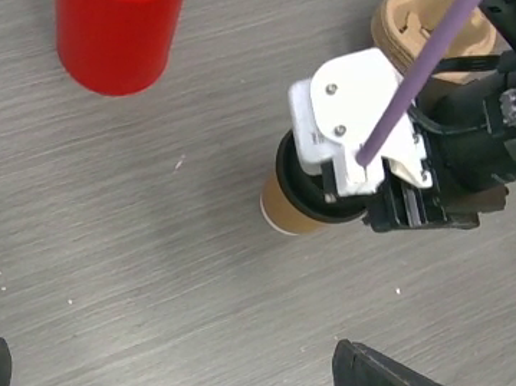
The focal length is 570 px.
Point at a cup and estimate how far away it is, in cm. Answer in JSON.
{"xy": [115, 23], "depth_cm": 42.2}
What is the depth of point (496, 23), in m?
0.229
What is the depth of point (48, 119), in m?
0.509
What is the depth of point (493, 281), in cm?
55.9
